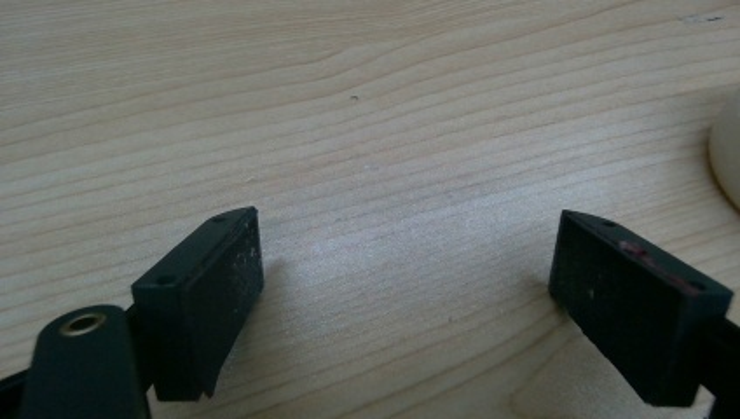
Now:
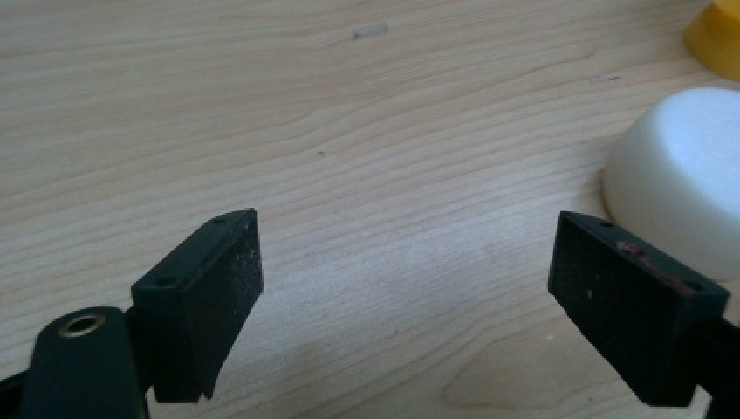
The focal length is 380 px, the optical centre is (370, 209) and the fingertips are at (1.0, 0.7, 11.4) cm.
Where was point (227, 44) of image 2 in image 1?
out of view
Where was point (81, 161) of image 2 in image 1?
[67, 98]
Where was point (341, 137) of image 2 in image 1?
[378, 79]
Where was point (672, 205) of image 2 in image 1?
out of view
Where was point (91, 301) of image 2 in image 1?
[76, 265]
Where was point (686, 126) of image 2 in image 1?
out of view
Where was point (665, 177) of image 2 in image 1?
out of view
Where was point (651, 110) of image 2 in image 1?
out of view
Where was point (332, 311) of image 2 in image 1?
[370, 290]
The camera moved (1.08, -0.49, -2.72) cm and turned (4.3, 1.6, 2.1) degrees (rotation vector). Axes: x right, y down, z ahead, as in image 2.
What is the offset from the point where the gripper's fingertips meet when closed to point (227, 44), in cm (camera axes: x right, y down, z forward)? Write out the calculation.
Same point in image 1: out of view, so can't triangulate
Depth by eye ≈ 20.6 cm
Right of the camera = (x - centre x) · depth / focal length = (227 - 370) · 20.6 / 380 = -7.8 cm
Down from the camera = (y - centre y) · depth / focal length = (44 - 209) · 20.6 / 380 = -8.9 cm
Offset = (right, down, depth) - fingertips = (-7.8, -8.9, 20.6) - (1.0, 0.7, 11.4) = (-8.8, -9.6, 9.2) cm
Would closing now pinch that exact spot? no
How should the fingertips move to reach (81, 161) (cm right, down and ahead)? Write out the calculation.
Same point in image 1: (67, 98)
Lens distortion: small
Corrected for the turn = (67, 98) rotated by (-4.3, -1.6, -2.1) degrees = (52, 137)
Parallax in x = 52 - 81 = -29 px
Pixels from centre = 52 - 370 = -318 px
Depth = (focal length · move right - pixels from centre · move ahead) / parallax = (380 · 1.08 - (-318) · (-2.72)) / (-29) = (410.4 - 864.96) / (-29) = -454.56 / (-29) = 15.7 cm
Right of the camera ≈ -12.1 cm
Down from the camera ≈ -2.0 cm
Offset = (right, down, depth) - fingertips = (-12.1, -2.0, 15.7) - (1.0, 0.7, 11.4) = (-13.1, -2.7, 4.3) cm
Would closing now pinch that exact spot? no
